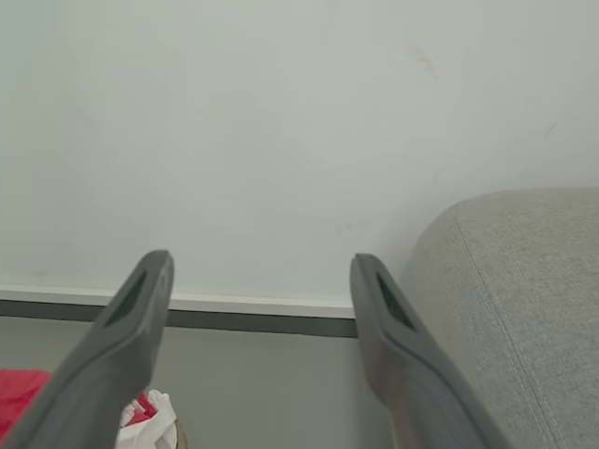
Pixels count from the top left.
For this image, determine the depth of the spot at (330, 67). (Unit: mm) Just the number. 530
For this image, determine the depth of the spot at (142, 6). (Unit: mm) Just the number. 505
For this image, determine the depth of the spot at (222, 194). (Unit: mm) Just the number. 624
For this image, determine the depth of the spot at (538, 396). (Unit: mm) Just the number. 263
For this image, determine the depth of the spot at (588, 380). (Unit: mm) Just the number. 257
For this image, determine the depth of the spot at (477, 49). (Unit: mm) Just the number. 512
